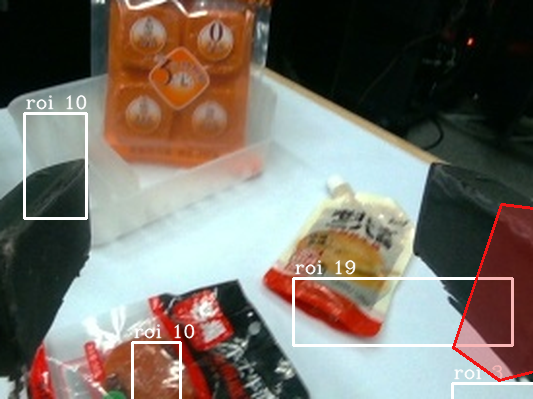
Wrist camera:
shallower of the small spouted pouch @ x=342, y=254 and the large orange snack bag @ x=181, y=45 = The small spouted pouch.
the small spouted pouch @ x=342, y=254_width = 8.9 centimeters.
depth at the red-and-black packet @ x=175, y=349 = 27.2 centimeters.
